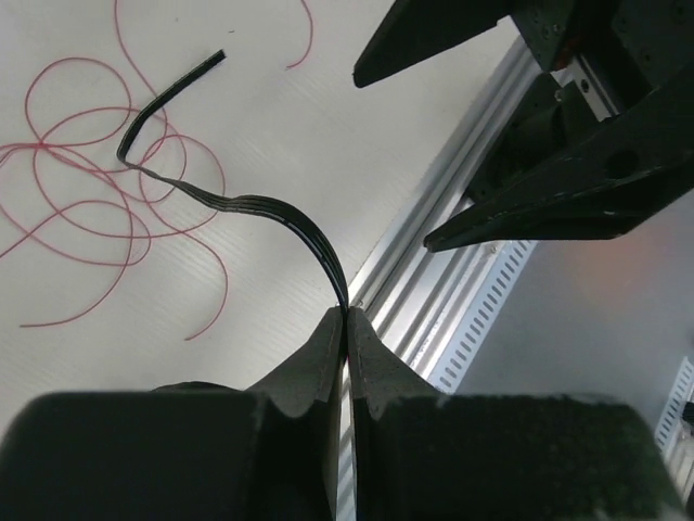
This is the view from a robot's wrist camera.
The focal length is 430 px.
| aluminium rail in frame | Yes |
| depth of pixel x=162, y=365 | 13 inches |
